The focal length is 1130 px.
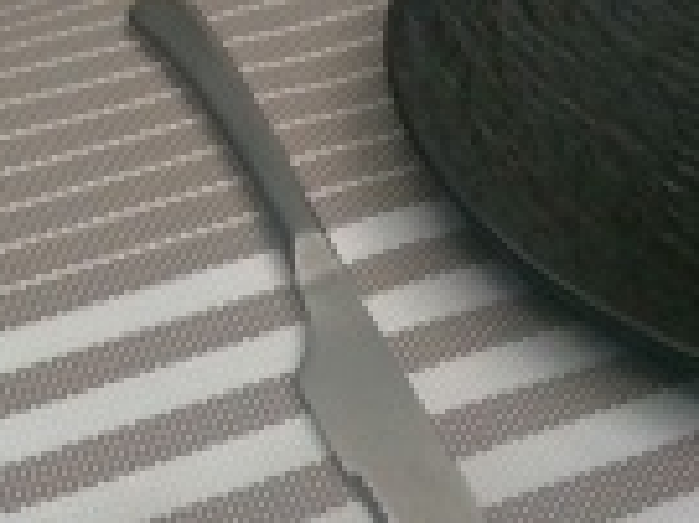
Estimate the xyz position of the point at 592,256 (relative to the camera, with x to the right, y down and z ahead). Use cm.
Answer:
(4.9, -0.1, 23.7)

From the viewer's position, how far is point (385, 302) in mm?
249

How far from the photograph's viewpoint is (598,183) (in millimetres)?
260

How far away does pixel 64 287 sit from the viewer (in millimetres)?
250

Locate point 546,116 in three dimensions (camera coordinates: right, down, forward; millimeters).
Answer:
(46, -34, 274)

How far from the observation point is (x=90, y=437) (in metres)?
0.22

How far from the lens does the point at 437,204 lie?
27.2 centimetres

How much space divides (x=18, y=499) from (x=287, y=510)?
0.05m

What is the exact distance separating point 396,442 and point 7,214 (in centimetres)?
11.1

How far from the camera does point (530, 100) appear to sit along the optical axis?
10.87 inches

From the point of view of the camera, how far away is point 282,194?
0.876ft

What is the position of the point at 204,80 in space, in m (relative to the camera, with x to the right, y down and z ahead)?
(-0.039, -0.048, 0.297)

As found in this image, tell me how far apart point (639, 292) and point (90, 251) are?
121mm

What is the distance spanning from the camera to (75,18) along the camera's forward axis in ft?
1.05

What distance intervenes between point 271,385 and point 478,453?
4.4cm

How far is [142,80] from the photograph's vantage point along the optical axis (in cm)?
30.2

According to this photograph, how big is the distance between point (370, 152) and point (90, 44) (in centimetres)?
8.9

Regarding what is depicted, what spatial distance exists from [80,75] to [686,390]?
0.17m
